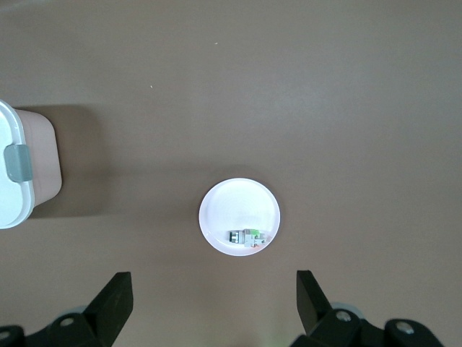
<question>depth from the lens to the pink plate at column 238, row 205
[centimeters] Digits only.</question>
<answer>64.4</answer>
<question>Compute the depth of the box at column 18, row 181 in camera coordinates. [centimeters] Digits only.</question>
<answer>48.5</answer>
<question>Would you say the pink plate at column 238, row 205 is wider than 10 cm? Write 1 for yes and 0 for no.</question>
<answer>1</answer>
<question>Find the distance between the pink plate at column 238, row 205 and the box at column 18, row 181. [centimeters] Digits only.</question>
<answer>42.5</answer>
